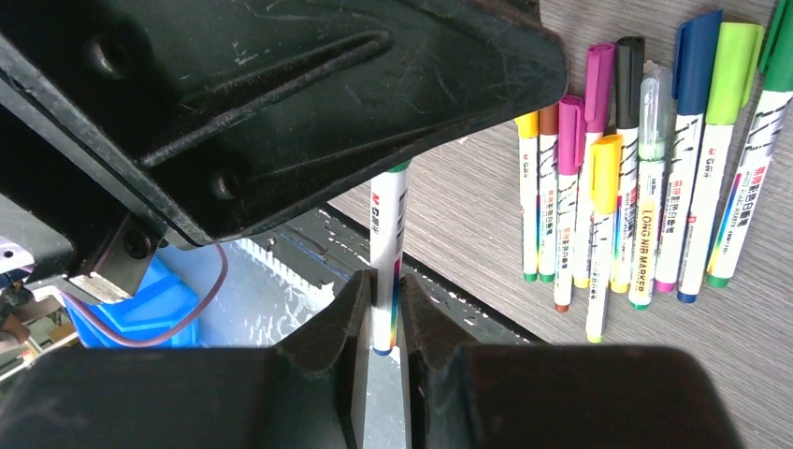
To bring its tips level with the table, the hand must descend 141 mm.
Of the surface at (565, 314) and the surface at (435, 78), the surface at (565, 314) is lower.
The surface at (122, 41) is 200 mm above the table.
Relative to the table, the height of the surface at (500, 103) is 158 mm.
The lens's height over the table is 236 mm.
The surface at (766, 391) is 0 mm above the table.
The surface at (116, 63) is 203 mm above the table.
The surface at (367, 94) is 173 mm above the table.
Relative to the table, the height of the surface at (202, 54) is 191 mm.
